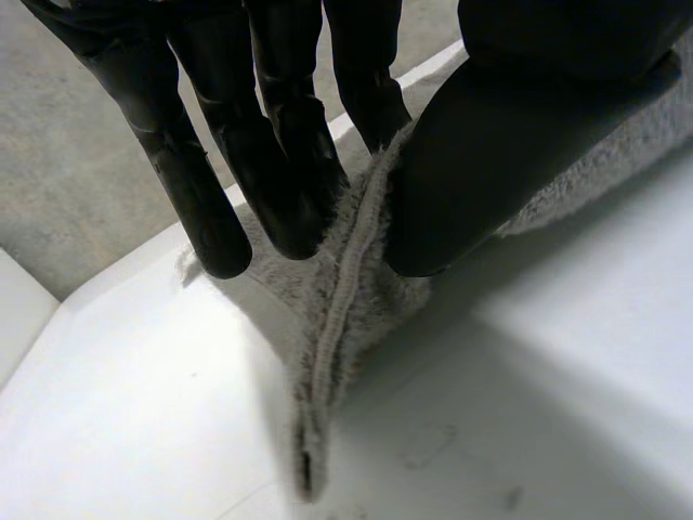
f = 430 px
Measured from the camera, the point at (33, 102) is 523 mm away.
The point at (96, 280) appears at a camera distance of 583 mm.
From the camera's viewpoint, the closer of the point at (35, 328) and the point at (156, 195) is the point at (35, 328).
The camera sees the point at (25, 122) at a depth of 528 mm.
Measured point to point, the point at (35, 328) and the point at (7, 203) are 174 mm apart.
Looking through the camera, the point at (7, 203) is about 549 mm away.
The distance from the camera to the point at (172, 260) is 481 mm.
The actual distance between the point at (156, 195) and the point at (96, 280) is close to 142 mm.
